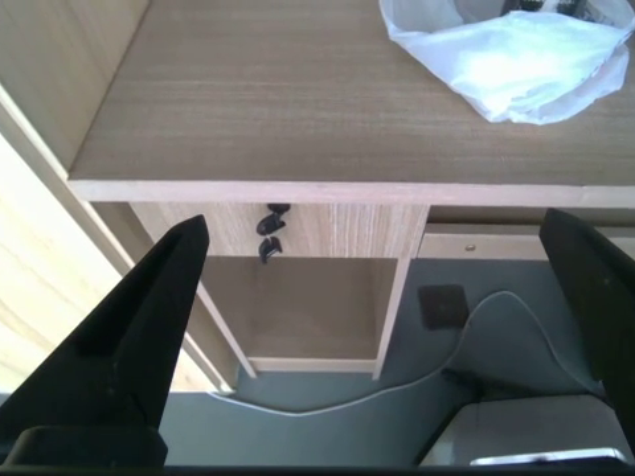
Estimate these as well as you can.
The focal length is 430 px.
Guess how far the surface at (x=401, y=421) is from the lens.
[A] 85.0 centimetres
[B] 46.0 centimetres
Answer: A
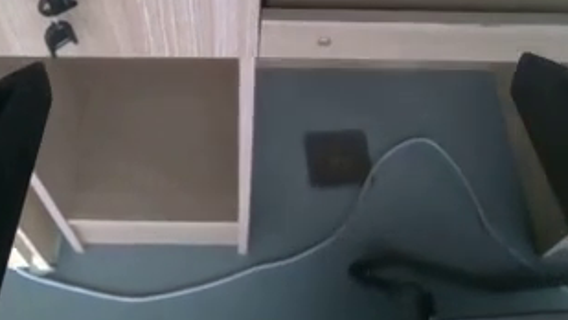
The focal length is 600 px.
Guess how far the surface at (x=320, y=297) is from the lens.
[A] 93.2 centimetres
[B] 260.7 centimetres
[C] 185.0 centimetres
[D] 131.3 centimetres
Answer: A
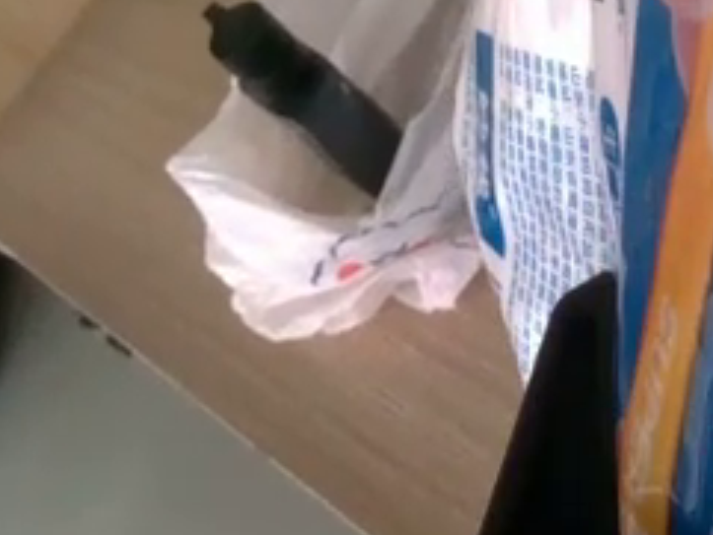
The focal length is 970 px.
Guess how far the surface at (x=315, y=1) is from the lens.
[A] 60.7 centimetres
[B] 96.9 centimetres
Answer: A
